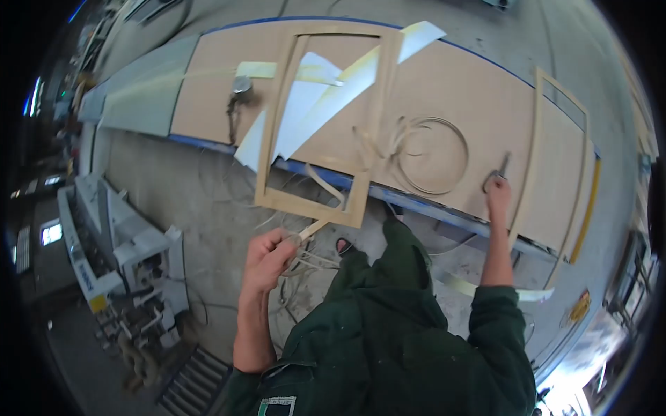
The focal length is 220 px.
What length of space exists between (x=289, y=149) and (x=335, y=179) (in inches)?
7.93

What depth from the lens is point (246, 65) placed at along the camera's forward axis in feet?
2.280

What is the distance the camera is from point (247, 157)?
78.4 centimetres

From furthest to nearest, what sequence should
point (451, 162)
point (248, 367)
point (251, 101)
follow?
point (251, 101) → point (451, 162) → point (248, 367)

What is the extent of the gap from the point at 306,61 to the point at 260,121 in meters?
0.289

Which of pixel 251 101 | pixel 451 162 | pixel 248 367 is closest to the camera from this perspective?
pixel 248 367

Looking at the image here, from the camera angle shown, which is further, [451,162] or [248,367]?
[451,162]

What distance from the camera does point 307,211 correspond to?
2.496 ft

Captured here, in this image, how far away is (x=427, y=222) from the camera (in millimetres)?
1254

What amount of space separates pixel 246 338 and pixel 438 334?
1.066 ft

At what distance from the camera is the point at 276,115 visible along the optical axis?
2.392 feet

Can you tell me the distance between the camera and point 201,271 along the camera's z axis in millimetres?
1804

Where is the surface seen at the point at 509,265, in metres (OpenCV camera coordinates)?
(0.394, 0.127, 0.346)

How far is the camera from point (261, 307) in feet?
1.091

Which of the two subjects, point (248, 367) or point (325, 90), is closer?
point (248, 367)

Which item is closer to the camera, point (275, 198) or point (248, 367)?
point (248, 367)

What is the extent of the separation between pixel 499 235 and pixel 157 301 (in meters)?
2.494

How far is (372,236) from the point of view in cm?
137.1

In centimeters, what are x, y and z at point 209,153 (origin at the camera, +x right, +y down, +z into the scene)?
(-96.3, -42.5, 143.5)

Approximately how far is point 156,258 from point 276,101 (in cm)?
202.7

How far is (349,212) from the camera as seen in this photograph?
2.404 feet

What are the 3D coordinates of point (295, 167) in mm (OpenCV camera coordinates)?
(-142, -151, 783)

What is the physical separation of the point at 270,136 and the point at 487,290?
2.686ft
